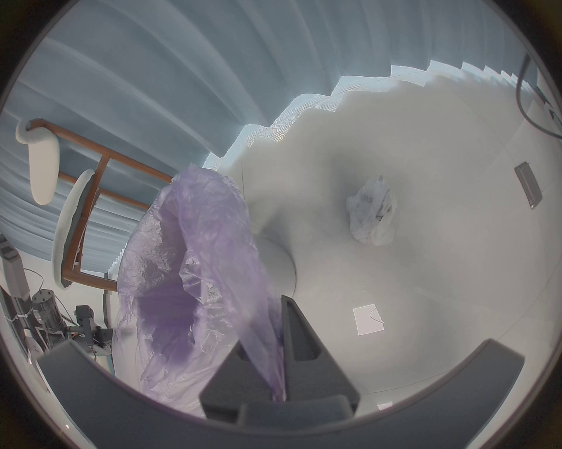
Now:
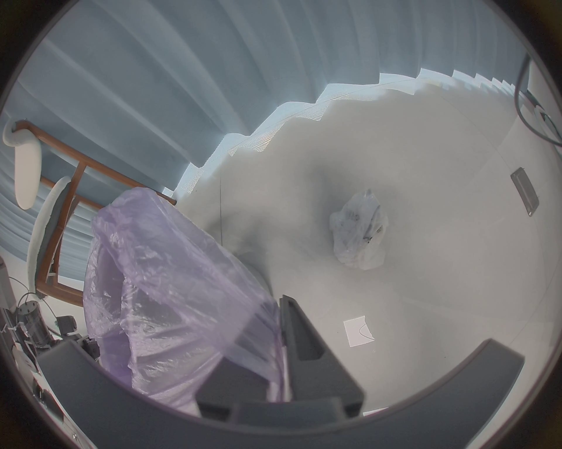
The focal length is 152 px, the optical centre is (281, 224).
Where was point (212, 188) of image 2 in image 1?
[234, 176]
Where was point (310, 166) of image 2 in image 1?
[327, 155]
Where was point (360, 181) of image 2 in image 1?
[373, 169]
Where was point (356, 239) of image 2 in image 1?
[369, 218]
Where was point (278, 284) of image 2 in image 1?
[300, 260]
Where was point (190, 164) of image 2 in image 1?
[211, 154]
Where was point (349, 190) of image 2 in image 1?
[364, 177]
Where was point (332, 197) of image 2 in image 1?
[348, 183]
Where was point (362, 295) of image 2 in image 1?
[374, 268]
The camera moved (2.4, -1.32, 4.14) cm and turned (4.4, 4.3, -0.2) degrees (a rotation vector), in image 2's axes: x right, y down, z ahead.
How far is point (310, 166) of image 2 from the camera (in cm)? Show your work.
Same point in image 1: (327, 155)
Lens distortion: too large to triangulate
Estimated depth ≈ 35.9 cm
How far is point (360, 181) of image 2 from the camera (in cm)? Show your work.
Same point in image 1: (373, 169)
Lens distortion: too large to triangulate
Estimated depth ≈ 29.4 cm
